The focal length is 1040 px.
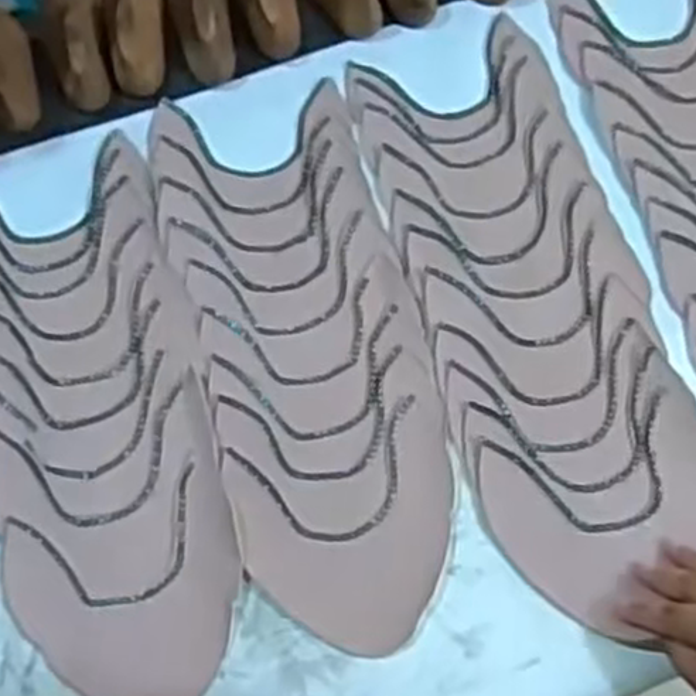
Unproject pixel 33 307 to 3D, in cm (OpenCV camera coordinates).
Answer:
(-24.3, -3.1, 81.2)

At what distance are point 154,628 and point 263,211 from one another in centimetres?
33.5

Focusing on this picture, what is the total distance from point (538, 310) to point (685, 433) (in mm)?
140

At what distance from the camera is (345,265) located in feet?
2.664

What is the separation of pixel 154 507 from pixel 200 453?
5.0cm

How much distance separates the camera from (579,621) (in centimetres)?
68.0

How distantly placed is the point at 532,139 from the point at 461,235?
0.350ft

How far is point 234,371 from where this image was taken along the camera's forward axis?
30.63 inches

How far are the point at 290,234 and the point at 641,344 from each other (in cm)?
28.2

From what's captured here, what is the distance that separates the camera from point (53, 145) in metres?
0.885

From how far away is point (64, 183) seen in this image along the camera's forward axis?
86.6 cm

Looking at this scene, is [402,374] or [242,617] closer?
[242,617]

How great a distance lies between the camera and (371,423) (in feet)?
2.462

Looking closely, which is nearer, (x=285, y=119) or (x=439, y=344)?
(x=439, y=344)

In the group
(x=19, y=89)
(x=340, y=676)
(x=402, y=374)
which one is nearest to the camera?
(x=340, y=676)

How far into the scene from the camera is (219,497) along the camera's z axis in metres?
0.734

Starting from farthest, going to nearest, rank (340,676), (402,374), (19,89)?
(19,89) → (402,374) → (340,676)

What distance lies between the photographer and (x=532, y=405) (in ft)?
2.461

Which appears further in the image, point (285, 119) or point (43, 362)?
point (285, 119)

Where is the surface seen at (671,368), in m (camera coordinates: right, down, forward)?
(0.234, 0.015, 0.750)

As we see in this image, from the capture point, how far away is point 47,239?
0.844 metres

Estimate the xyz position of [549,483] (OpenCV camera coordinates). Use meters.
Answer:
(0.141, 0.094, 0.721)

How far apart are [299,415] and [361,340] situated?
76 millimetres
